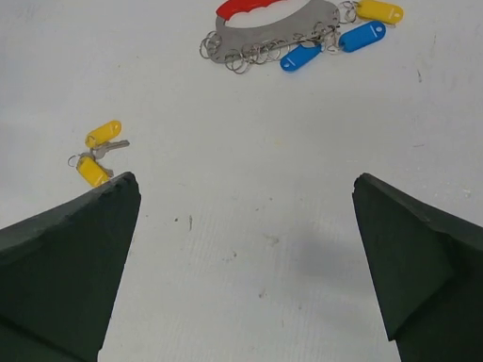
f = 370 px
> lateral offset of the blue-capped key near [371, 32] from the gripper fingers? Round it. Spell it out.
right: twelve centimetres
> How far is the yellow key near [390, 13] from where the fingertips are? Round it. Spell it out.
thirty centimetres
> How much left-right adjustment before the fingers are lined up with the yellow-capped key near [88, 168]? Round it. Spell it out.
left: eighteen centimetres
> Along the tool's pointing axis, how far past the tip is the blue-capped key near [371, 32]? Round it. Spell it out.
twenty-four centimetres
